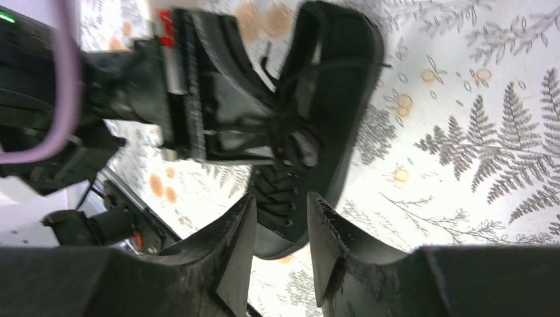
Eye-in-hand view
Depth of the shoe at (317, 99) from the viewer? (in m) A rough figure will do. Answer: 0.20 m or so.
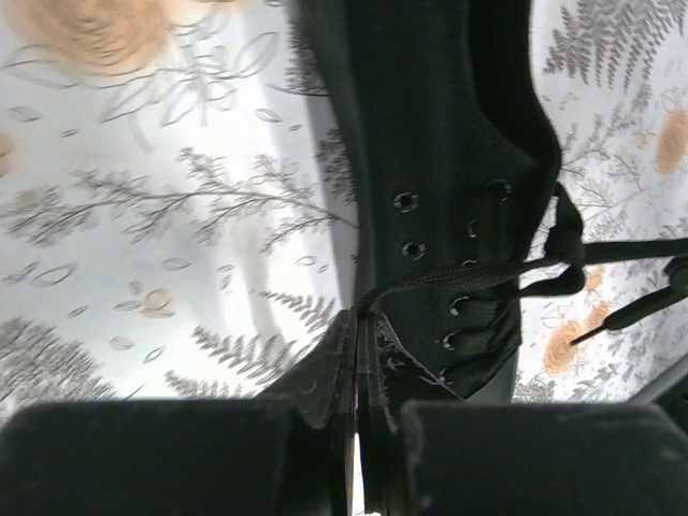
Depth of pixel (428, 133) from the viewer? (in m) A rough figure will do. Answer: 0.16 m or so.
